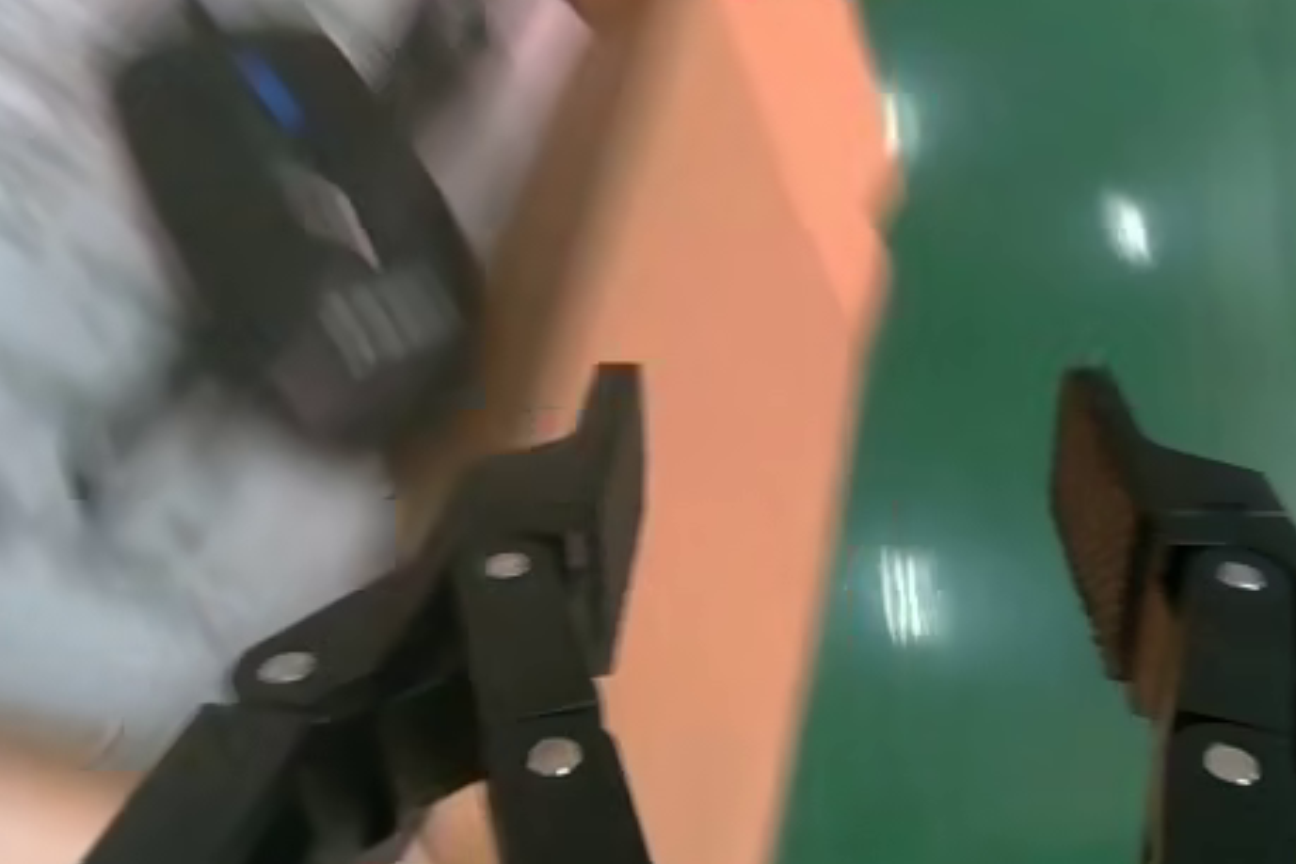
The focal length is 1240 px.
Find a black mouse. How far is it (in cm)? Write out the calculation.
Pixel: (303, 269)
Edge pixels: (181, 36), (404, 426)
Apparent size = √((404 - 181)² + (426 - 36)²) = 449 px
Actual size ≈ 9.7 cm
Depth = focal length · actual size / apparent size = 1240 · 9.7 / 449 = 26.8 cm
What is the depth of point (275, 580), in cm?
26.4
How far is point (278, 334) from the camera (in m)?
0.255
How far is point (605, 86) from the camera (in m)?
0.340
